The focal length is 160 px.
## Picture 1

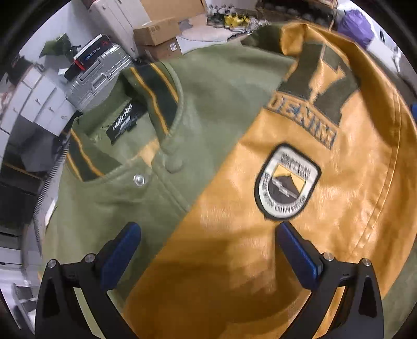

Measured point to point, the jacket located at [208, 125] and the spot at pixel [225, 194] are 6.1 cm apart.
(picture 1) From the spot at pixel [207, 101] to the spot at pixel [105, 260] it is 14.4 cm.
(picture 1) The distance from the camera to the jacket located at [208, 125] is 13.3 cm.
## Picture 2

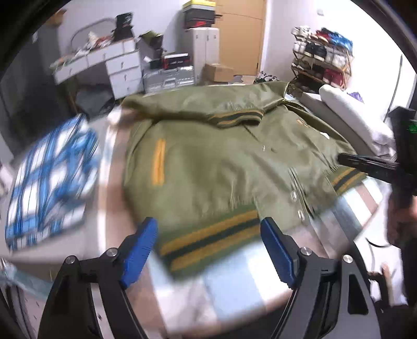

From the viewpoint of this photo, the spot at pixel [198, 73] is 143.4 cm away.
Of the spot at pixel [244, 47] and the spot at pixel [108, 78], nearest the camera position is the spot at pixel [108, 78].
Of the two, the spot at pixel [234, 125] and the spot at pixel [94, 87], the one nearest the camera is the spot at pixel [234, 125].
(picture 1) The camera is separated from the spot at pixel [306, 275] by 6.2 cm.
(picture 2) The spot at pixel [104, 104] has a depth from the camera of 141.6 cm.
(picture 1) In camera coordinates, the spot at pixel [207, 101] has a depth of 13.6 cm.
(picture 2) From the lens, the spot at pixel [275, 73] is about 190.2 cm away.
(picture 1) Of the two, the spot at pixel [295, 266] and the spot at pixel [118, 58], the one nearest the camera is the spot at pixel [295, 266].
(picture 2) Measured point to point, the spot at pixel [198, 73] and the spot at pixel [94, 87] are 125.1 cm apart.
